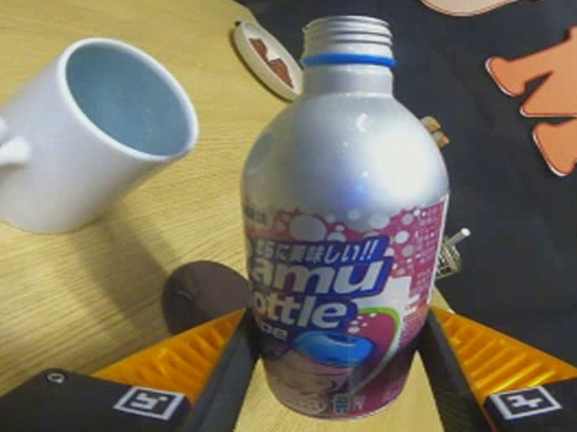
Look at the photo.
For the small metal clip versus the white mug, closer to the camera is the white mug.
For the small round coaster versus the silver aluminium bottle, closer to the camera is the silver aluminium bottle.
Width-wise, the silver aluminium bottle comes in at 0.060 m.
